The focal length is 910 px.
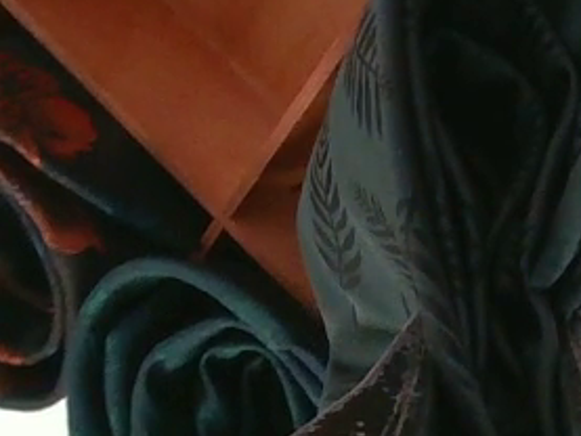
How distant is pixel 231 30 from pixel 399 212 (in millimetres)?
142

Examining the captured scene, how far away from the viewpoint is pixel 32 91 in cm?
22.3

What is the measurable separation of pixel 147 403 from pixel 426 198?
0.107 m

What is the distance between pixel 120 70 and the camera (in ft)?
0.796

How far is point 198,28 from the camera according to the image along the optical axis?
26.9 cm

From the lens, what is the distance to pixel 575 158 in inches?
5.30

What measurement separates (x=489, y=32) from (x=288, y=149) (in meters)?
0.081

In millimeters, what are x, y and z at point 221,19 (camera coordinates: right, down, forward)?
(-18, -55, 264)

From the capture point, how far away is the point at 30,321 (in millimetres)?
255

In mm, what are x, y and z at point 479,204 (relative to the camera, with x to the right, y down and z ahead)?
(29, -2, 135)

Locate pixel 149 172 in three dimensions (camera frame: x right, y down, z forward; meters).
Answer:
(-0.032, -0.011, 0.231)

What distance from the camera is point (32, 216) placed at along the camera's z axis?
0.220 m

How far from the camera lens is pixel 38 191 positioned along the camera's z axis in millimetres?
219

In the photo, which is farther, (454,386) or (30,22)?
(30,22)

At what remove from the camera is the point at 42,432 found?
378mm

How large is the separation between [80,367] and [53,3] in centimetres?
9.3

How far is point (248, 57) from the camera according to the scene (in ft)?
0.861

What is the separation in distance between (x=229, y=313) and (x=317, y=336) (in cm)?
2.2

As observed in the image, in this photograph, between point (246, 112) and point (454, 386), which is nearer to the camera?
point (454, 386)

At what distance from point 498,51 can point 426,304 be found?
44 millimetres
